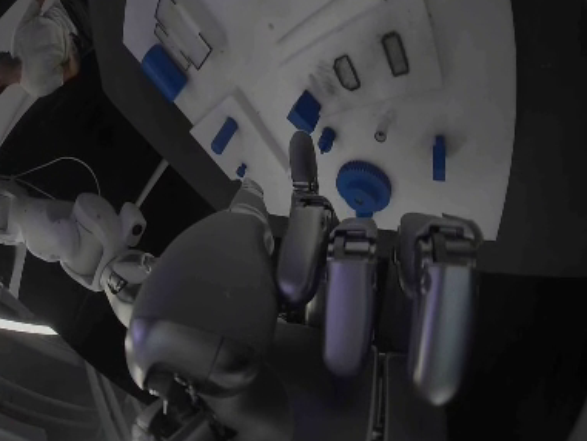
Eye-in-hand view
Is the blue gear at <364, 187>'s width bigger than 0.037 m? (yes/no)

Yes.

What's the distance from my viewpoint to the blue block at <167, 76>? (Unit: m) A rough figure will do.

0.23

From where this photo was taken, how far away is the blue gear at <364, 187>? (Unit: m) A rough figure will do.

0.20

